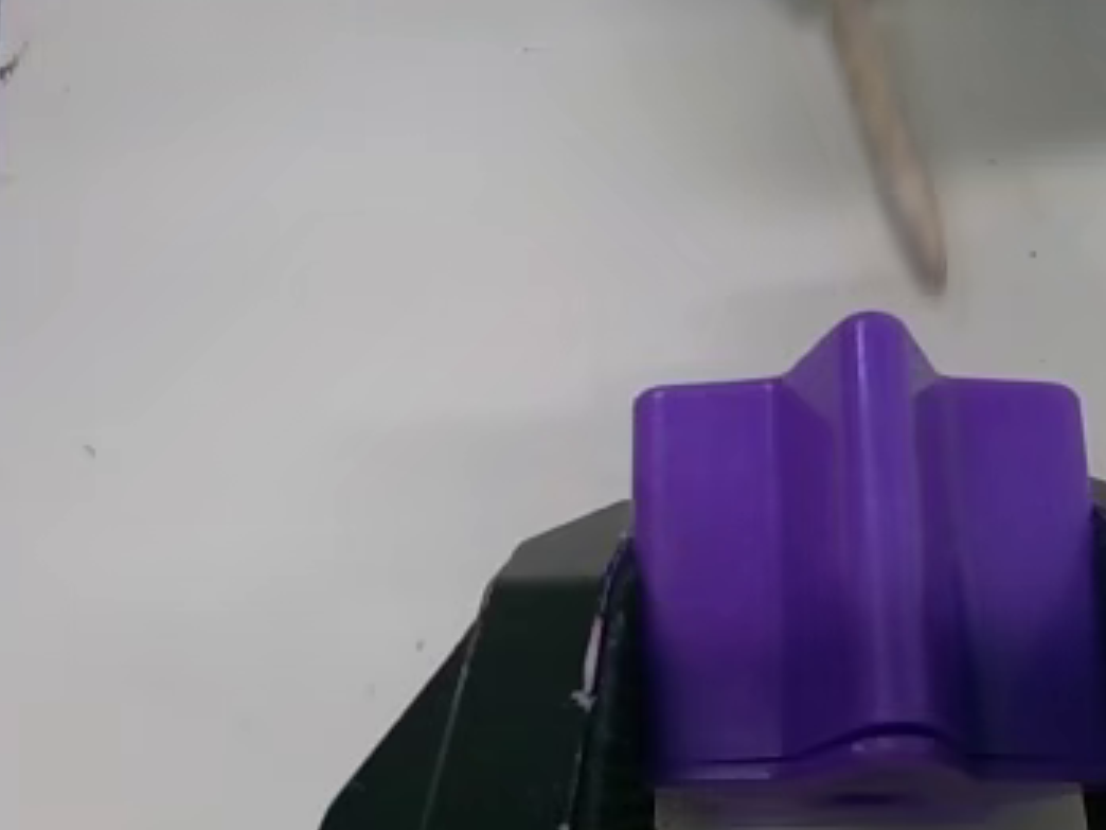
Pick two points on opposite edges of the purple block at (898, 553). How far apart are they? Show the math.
Real size ≈ 3.1 cm
Opposite edges: (641, 572), (1092, 540)
Size in the image = √((1092 - 641)² + (572 - 540)²) = 452 px
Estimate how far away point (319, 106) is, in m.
0.13
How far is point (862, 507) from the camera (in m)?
0.08
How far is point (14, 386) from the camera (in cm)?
11.6
